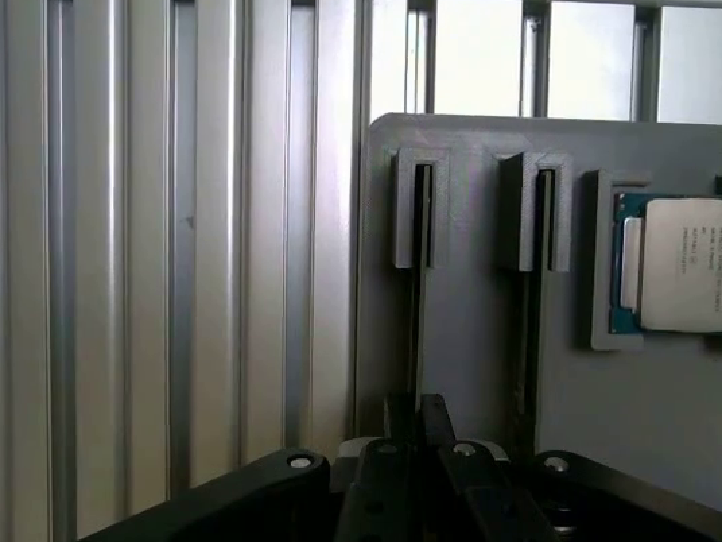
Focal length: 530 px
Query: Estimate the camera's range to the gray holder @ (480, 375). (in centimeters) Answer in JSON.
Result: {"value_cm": 18}
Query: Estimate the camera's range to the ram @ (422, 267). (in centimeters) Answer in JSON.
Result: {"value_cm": 15}
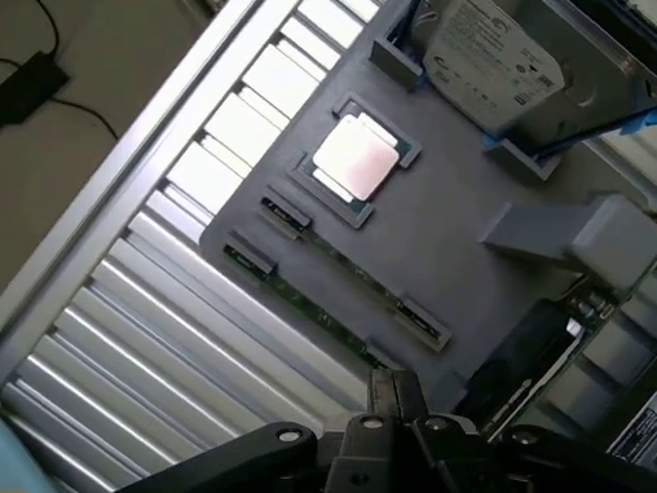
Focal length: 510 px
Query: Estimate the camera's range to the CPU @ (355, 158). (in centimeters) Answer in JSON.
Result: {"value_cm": 31}
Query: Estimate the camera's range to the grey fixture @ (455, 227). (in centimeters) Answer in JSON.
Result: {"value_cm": 32}
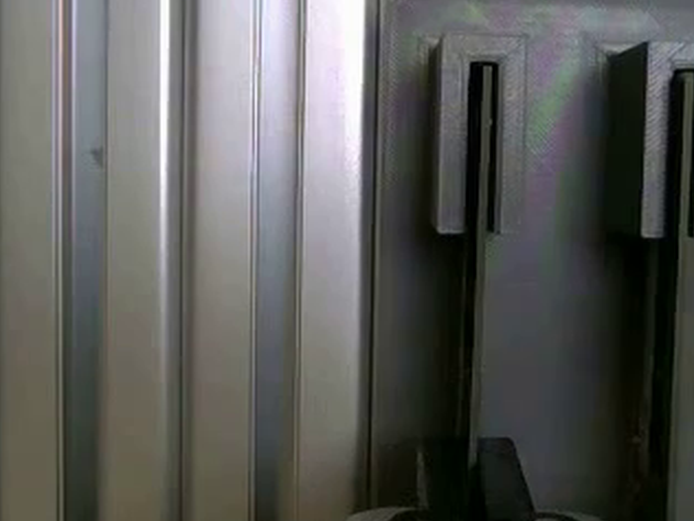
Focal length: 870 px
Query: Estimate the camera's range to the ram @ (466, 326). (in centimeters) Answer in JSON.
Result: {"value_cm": 17}
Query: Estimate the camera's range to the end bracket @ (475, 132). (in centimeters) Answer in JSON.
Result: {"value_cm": 15}
